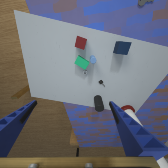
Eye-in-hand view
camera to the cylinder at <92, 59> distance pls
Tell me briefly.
Its depth is about 274 mm.
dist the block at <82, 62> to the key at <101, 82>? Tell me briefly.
Roughly 151 mm.
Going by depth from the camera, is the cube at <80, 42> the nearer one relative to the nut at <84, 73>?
Yes
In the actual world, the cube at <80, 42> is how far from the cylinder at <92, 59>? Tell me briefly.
About 76 mm apart.
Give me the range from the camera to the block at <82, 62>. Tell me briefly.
310 mm from the camera.
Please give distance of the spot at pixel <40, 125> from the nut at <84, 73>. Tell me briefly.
About 2525 mm, straight-line.
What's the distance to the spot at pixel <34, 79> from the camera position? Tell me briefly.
393 mm or so.
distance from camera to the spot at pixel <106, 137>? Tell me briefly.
Approximately 654 mm.
